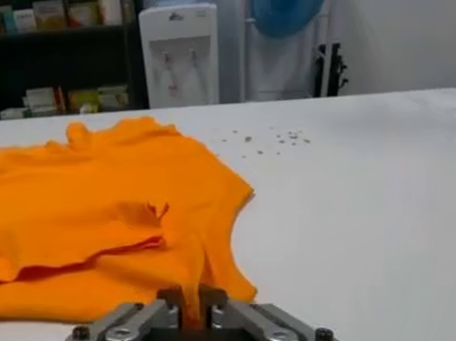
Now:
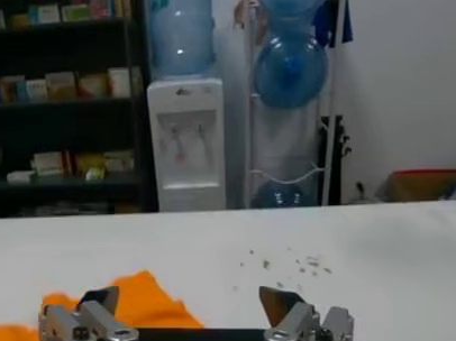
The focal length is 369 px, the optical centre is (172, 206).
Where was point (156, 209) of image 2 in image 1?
hidden
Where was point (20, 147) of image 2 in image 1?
[13, 86]
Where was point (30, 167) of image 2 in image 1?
[23, 104]
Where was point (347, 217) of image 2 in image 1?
[332, 104]
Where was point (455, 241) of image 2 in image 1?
[432, 117]
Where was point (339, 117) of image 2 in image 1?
[337, 45]
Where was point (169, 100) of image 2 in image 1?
[161, 26]
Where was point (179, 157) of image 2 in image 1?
[173, 88]
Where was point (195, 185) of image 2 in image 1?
hidden
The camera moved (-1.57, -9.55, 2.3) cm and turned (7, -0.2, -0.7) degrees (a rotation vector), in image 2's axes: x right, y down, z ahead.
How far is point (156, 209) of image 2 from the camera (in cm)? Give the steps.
In image 1: hidden, so can't triangulate
Estimated depth ≈ 193.0 cm
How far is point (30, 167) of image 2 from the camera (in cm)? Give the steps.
In image 1: (23, 104)
Lens distortion: small
Without the rotation = (23, 104) rotated by (-7, 0.2, 0.7) degrees = (29, 150)
Parallax in y = 150 - 167 = -17 px
Pixels from centre = 150 - 206 = -56 px
Depth = (focal length · move down - pixels from centre · move ahead) / parallax = (369 · (-9.55) - (-56) · 2.3) / (-17) = (-3523.95 - (-128.8)) / (-17) = -3395.15 / (-17) = 199.7 cm
